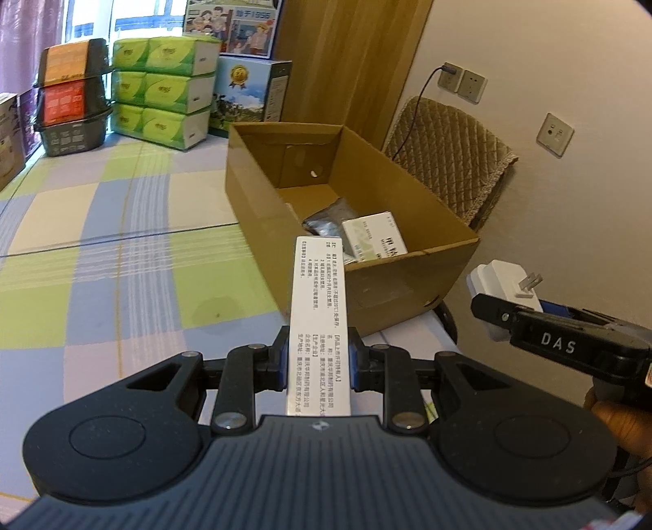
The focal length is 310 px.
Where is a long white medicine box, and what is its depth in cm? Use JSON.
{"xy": [319, 314], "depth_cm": 13.7}
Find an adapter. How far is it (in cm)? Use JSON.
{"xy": [505, 290], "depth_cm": 19.7}
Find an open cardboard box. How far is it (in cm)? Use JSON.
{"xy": [408, 285], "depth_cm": 30.5}
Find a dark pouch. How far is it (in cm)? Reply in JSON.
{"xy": [328, 218], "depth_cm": 43.2}
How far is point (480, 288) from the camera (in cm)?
21.4
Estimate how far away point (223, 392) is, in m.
0.072
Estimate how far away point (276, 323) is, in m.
0.342
